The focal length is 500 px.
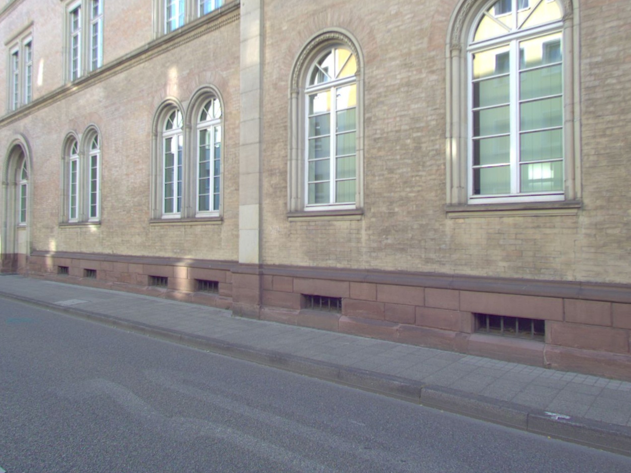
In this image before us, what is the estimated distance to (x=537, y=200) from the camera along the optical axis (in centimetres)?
593

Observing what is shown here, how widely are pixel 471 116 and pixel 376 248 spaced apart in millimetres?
2151

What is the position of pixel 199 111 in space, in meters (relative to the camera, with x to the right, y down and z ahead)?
(-2.58, -2.69, 10.90)

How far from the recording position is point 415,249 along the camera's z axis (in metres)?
6.86

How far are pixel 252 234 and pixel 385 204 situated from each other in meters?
2.72

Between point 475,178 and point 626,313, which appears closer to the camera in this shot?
point 626,313

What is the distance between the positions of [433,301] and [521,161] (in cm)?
199

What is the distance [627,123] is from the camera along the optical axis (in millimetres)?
5327

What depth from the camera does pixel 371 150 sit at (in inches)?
289

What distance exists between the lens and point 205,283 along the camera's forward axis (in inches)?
420

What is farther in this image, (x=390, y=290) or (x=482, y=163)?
(x=390, y=290)

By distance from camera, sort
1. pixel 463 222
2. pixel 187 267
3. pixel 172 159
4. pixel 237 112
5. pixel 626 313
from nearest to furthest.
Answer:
pixel 626 313, pixel 463 222, pixel 237 112, pixel 187 267, pixel 172 159

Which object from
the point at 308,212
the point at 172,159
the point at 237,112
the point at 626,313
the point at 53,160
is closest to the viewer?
the point at 626,313

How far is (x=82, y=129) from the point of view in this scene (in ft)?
47.0

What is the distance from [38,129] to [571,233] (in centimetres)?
1677

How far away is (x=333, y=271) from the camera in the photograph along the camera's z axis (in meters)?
7.75

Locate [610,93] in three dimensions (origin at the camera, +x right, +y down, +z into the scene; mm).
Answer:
(3081, -1462, 5403)

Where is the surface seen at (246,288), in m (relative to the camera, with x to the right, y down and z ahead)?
(-1.21, 0.90, 8.83)

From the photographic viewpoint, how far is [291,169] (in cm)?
837

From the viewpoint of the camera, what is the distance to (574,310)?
217 inches

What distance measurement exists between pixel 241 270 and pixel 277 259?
76 centimetres

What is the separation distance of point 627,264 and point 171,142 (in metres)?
9.85

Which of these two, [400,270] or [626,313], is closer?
[626,313]
